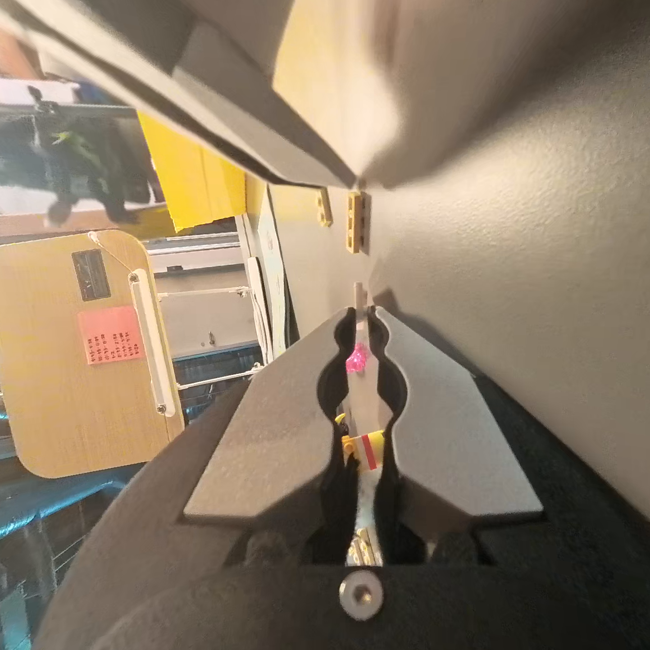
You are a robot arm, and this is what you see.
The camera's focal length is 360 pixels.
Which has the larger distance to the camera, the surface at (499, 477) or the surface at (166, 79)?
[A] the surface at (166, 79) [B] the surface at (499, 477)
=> [A] the surface at (166, 79)
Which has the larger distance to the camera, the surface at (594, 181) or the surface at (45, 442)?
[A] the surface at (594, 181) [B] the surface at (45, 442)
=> [B] the surface at (45, 442)
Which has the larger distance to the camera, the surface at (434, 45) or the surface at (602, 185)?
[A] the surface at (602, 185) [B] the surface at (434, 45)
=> [B] the surface at (434, 45)
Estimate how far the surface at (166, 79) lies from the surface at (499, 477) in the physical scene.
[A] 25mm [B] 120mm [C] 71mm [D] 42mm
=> [B] 120mm
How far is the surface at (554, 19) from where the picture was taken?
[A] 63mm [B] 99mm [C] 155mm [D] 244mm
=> [A] 63mm
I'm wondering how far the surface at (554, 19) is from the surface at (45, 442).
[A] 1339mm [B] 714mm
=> [B] 714mm
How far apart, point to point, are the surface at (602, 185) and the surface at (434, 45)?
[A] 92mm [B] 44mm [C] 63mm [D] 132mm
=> [C] 63mm
